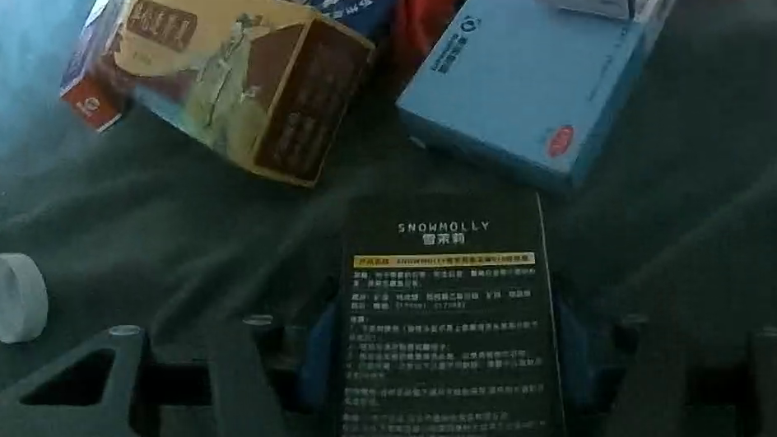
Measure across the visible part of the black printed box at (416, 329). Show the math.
Actual size ≈ 3.7 cm
Opposite edges: (339, 333), (554, 323)
Size in pixels = √((554 - 339)² + (333 - 323)²) = 215 px
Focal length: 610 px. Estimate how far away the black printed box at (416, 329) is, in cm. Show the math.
Depth = focal length × actual size / size in pixels = 610 × 3.7 / 215 = 10.5 cm
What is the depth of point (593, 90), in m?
0.161
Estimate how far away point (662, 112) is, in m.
0.183
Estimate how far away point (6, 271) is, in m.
0.168
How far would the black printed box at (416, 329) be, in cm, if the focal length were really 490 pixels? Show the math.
Depth = focal length × actual size / size in pixels = 490 × 3.7 / 215 = 8.4 cm
